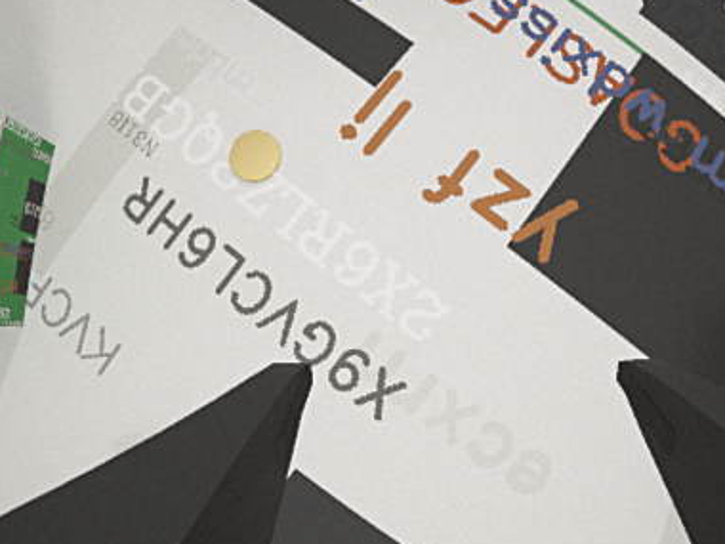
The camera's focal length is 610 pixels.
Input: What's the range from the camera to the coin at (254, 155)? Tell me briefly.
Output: About 0.251 meters from the camera.
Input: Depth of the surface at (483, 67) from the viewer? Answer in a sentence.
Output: It's 0.254 meters away.
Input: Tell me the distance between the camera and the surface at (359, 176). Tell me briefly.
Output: Somewhere near 0.250 meters.
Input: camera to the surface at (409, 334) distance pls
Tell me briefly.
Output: 0.244 meters, roughly.
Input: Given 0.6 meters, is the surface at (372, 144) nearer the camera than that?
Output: yes
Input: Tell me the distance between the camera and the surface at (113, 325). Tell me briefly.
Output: Depth: 0.248 meters.
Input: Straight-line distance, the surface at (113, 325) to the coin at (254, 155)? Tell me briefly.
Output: About 0.094 meters, straight-line.
